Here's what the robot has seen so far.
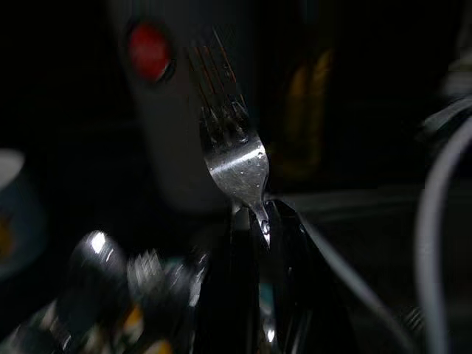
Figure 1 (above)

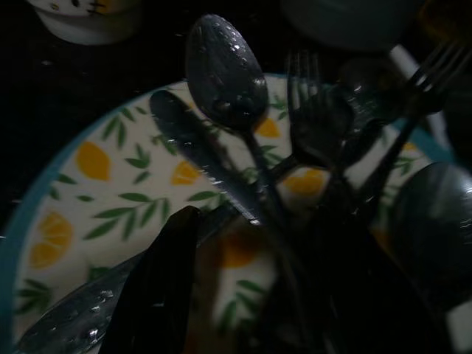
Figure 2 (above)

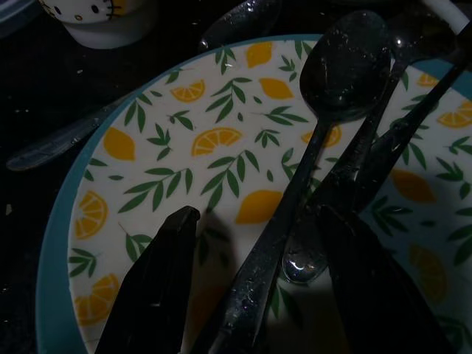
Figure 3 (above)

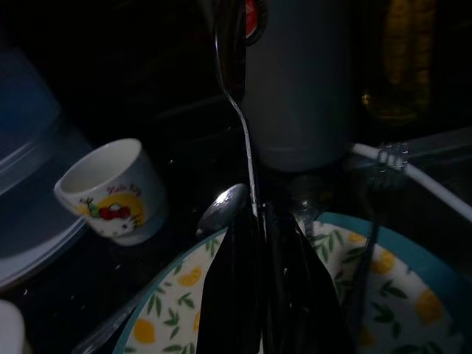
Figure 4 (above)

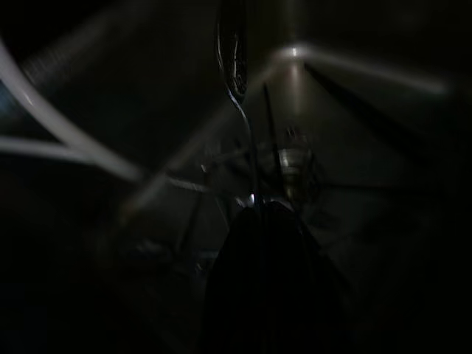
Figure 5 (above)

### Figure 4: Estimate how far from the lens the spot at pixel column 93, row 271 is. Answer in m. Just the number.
0.30

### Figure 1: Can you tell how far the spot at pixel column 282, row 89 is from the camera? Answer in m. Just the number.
0.30

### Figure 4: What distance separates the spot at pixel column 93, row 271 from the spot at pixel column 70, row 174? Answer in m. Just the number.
0.10

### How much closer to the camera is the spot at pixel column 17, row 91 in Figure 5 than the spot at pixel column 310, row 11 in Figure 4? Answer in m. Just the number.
0.07

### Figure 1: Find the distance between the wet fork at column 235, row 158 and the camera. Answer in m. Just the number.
0.11

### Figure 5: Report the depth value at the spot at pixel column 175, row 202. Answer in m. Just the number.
0.41

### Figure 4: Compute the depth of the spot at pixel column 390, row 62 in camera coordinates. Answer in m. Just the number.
0.29

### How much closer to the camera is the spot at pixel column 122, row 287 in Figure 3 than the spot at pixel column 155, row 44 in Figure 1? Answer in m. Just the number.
0.14

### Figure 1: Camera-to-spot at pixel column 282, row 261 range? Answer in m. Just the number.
0.07

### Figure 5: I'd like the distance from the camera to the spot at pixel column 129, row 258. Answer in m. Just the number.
0.37

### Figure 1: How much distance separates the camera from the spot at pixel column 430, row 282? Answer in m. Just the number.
0.20

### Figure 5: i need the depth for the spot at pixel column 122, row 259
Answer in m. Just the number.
0.37

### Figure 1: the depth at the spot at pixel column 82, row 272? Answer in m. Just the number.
0.20

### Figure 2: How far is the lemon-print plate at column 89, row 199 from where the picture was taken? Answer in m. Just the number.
0.12

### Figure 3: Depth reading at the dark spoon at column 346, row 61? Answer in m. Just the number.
0.15

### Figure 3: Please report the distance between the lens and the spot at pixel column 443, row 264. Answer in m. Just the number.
0.11

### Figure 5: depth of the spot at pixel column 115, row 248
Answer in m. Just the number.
0.38

